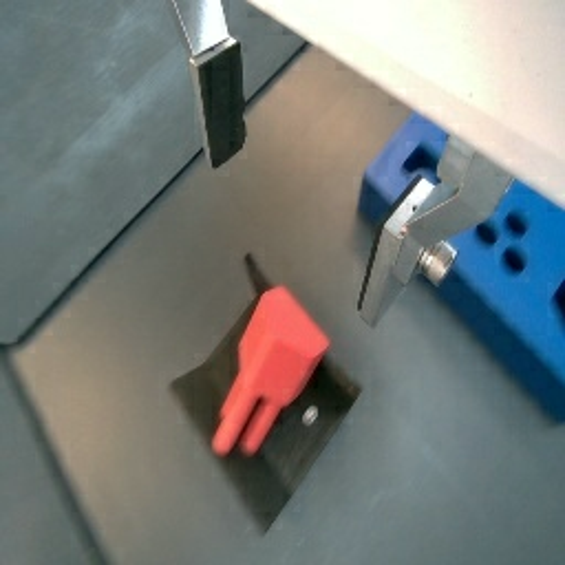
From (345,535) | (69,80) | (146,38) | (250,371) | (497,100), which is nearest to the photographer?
(497,100)

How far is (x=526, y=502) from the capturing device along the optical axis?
0.911 feet

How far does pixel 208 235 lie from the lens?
37.6cm

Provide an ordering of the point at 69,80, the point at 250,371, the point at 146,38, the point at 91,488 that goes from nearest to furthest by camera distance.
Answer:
1. the point at 250,371
2. the point at 91,488
3. the point at 69,80
4. the point at 146,38

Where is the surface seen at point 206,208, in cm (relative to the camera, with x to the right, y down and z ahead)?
(-7.8, -6.2, 38.5)

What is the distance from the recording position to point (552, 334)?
0.867 ft

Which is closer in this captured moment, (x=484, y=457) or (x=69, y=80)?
(x=484, y=457)

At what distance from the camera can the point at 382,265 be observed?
12.4 cm

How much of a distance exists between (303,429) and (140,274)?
210 mm

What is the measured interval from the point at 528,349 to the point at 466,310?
5.2 cm

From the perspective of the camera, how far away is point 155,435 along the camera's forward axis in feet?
1.052

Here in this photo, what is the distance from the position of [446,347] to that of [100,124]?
0.383 meters

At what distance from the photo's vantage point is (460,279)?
290mm

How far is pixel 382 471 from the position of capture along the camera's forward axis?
0.294 meters

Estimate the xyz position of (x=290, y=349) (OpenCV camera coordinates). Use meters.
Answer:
(0.010, 0.034, 0.234)

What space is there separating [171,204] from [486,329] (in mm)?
331

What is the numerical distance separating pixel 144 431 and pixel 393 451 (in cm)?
22.8

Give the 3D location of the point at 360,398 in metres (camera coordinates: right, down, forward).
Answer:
(0.077, 0.079, 0.313)

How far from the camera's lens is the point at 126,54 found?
0.357 metres

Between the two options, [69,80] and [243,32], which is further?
[243,32]

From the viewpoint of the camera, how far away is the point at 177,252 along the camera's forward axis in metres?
0.373

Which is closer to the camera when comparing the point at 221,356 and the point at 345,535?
the point at 345,535

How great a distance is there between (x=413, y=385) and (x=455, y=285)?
76 mm
